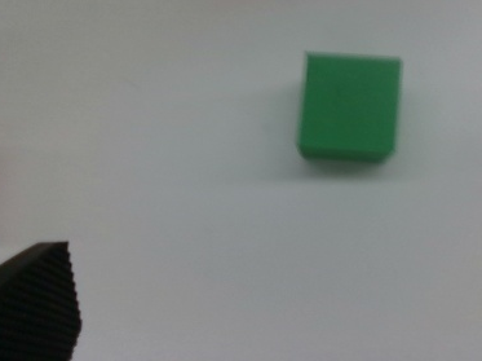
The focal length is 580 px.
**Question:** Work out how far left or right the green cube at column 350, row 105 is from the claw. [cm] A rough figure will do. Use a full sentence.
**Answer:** Laterally, the green cube at column 350, row 105 lies away from the gripper tips by 2 centimetres right.

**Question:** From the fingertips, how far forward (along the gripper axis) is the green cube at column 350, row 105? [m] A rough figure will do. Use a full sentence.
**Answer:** Looking down the gripper's axis, the fingertips are behind the green cube at column 350, row 105 by 0.18 metres.

